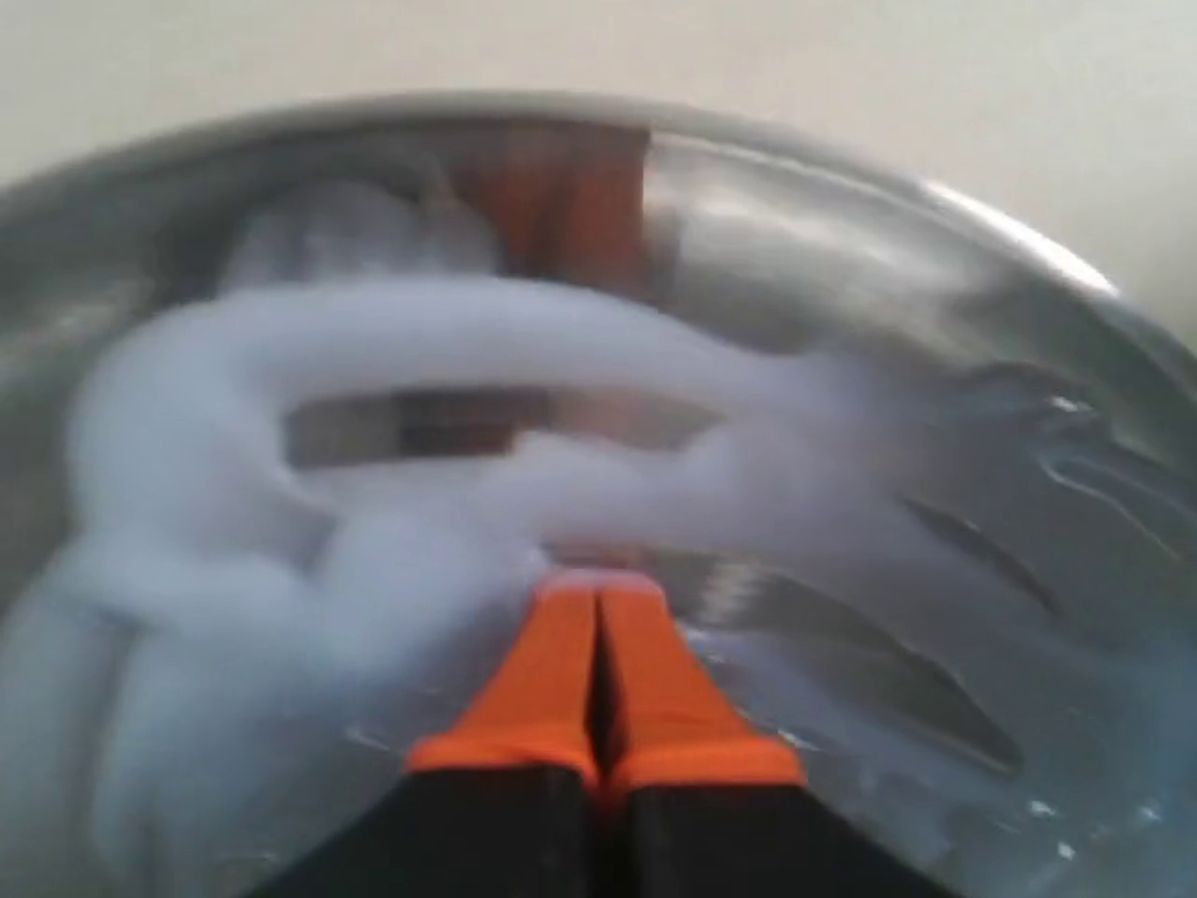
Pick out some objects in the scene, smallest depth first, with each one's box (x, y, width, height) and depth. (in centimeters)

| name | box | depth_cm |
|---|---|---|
| white wet cloth | [0, 271, 1197, 627] | 11.4 |
| round metal bowl | [0, 95, 1197, 507] | 11.5 |

